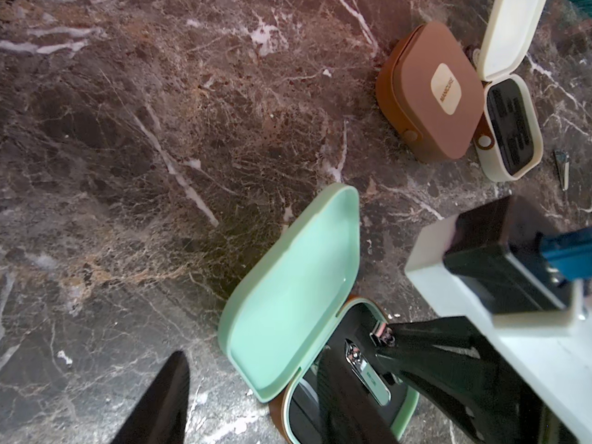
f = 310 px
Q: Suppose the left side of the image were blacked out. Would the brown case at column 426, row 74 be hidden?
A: no
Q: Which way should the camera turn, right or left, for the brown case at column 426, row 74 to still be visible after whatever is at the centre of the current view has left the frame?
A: right
